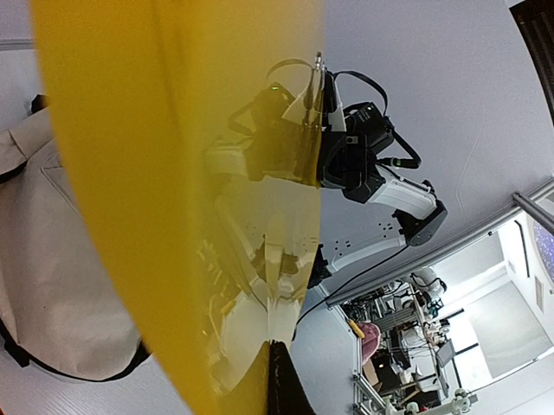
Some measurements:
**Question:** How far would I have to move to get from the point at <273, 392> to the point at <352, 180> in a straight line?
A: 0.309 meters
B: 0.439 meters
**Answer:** A

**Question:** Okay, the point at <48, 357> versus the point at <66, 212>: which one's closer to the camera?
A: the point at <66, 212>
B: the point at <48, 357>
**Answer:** B

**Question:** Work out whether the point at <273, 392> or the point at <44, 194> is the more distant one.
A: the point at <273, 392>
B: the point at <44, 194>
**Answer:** B

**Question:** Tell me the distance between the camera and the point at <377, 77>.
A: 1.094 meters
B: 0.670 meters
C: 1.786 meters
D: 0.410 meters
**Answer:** B

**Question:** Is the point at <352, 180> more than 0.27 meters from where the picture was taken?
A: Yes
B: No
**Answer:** A

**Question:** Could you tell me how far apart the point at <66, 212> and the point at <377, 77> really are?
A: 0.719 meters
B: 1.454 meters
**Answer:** A

